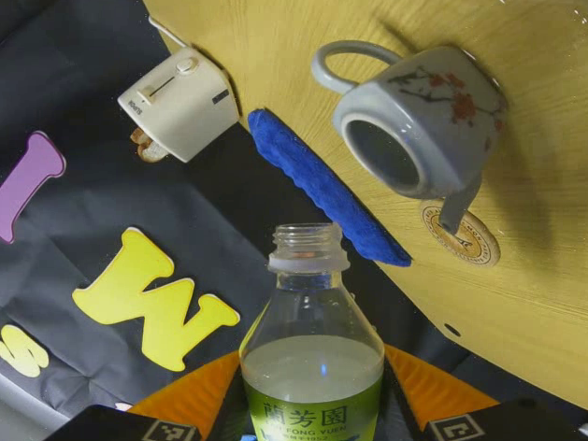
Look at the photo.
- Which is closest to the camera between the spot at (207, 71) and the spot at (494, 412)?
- Between the spot at (207, 71) and the spot at (494, 412), the one that comes first in depth is the spot at (494, 412).
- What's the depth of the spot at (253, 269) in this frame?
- From the viewpoint of this photo, the spot at (253, 269) is 615 millimeters away.
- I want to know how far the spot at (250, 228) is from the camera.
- The range from the camera to the spot at (250, 228) is 604 millimeters.
